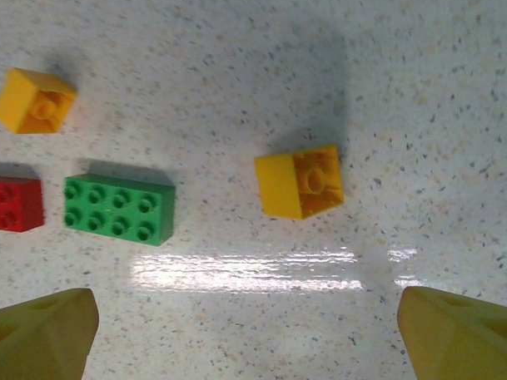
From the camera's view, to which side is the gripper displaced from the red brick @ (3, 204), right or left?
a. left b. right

b

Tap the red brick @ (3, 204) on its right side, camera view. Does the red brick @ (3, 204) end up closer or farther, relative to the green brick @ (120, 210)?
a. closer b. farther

b

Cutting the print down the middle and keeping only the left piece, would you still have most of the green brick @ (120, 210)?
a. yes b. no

a

